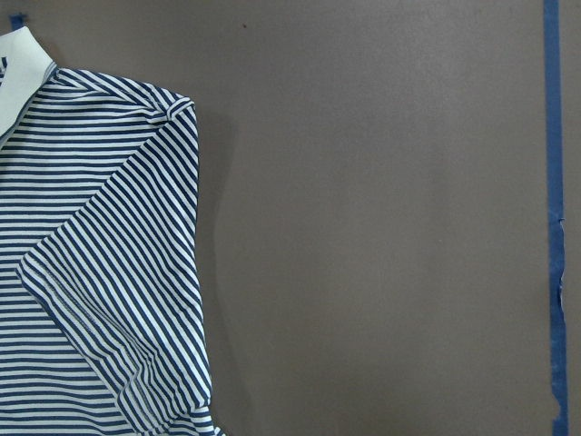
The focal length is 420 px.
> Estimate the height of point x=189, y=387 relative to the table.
Measured up from the table, point x=189, y=387 is at 2.2 cm.
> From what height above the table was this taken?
The lens's height over the table is 30.3 cm.
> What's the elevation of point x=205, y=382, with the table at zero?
Relative to the table, the height of point x=205, y=382 is 1.8 cm.
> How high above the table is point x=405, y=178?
Point x=405, y=178 is 0.0 cm above the table.
